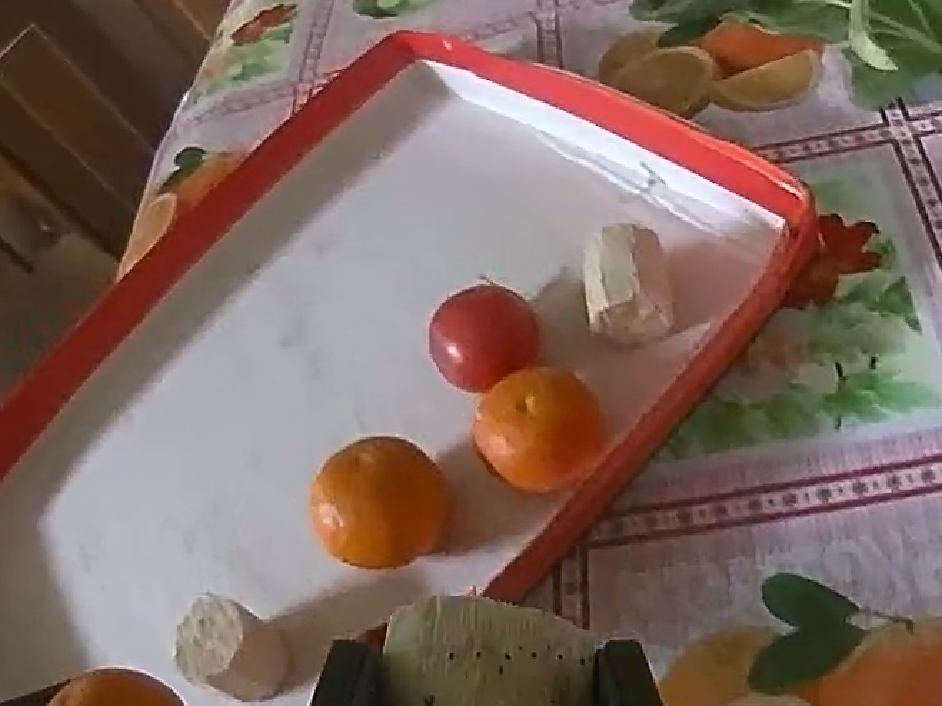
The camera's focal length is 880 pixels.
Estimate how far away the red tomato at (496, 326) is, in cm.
24.6
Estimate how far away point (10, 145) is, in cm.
119.3
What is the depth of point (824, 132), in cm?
26.4
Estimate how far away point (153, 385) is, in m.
0.319
